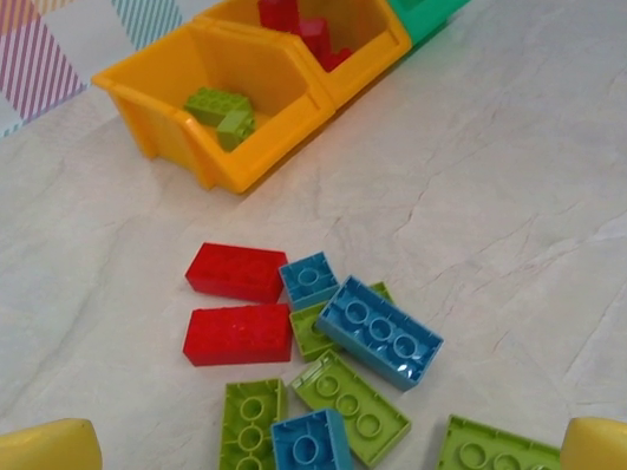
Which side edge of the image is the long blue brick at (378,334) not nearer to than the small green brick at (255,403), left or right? left
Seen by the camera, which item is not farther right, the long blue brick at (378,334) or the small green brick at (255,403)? the small green brick
